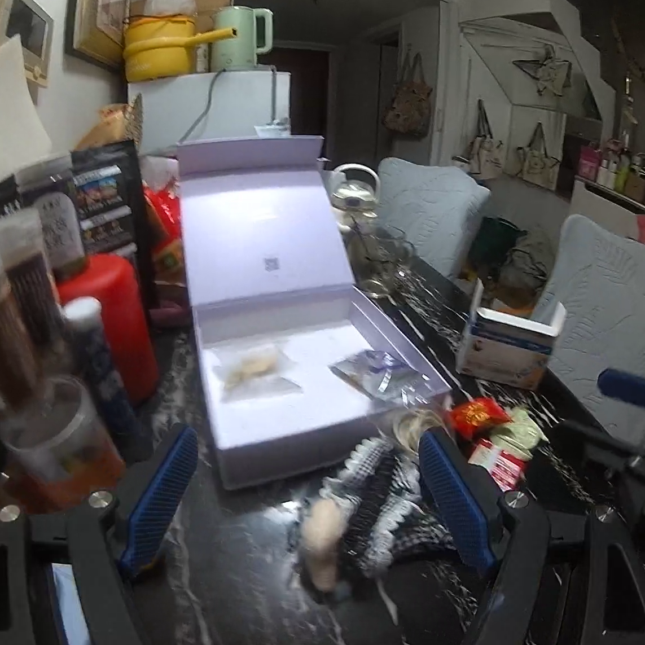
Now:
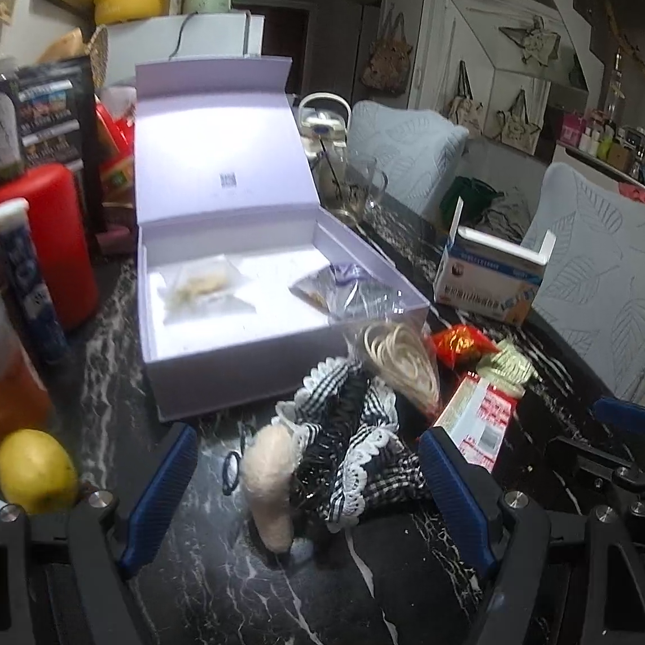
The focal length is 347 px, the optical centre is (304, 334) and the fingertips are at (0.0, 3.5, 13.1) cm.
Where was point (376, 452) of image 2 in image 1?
[401, 519]
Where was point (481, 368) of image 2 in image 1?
[494, 435]
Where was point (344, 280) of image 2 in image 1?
[378, 367]
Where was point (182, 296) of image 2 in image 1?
[237, 377]
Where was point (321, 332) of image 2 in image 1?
[358, 421]
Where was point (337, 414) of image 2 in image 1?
[372, 488]
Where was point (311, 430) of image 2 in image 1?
[352, 503]
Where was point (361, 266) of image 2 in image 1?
[392, 349]
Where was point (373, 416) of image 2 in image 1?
[400, 488]
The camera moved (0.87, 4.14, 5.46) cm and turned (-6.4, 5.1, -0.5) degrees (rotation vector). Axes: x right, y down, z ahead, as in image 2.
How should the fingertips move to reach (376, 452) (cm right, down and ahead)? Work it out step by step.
In image 1: (401, 519)
Lens distortion: too large to triangulate
Estimated depth ≈ 16.4 cm
Right of the camera ≈ 3.6 cm
Down from the camera ≈ 5.9 cm
From the fingertips = (right, down, depth) − fingertips = (3.6, 5.9, 16.4) − (0.0, 3.5, 13.1) = (3.6, 2.4, 3.3) cm
Would closing now pinch that exact spot? no
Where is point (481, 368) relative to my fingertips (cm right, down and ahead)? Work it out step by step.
In image 1: (494, 435)
Lens distortion: too large to triangulate
Estimated depth ≈ 29.0 cm
Right of the camera ≈ 16.3 cm
Down from the camera ≈ 3.1 cm
From the fingertips = (right, down, depth) − fingertips = (16.3, 3.1, 29.0) − (0.0, 3.5, 13.1) = (16.3, -0.4, 15.9) cm
Would closing now pinch that exact spot? no
